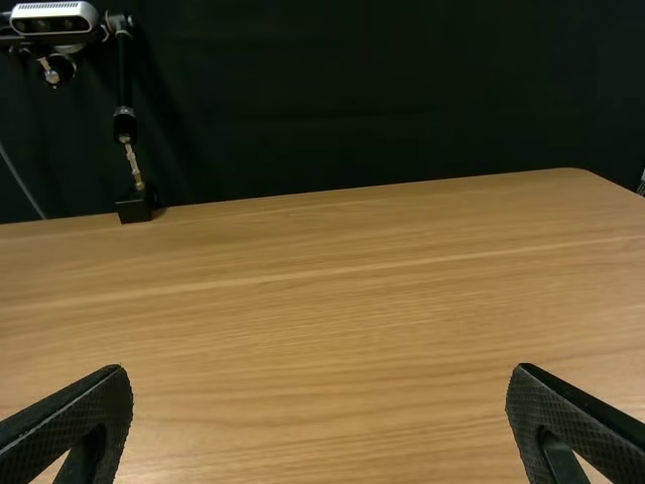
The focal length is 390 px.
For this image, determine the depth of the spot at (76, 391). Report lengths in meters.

~0.077 m

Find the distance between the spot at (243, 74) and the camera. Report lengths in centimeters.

~63.4 cm

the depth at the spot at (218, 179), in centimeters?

~71.6 cm

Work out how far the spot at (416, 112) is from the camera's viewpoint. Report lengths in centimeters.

~67.0 cm

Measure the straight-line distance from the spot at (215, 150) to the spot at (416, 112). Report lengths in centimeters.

~35.7 cm

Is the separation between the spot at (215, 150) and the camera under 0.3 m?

no

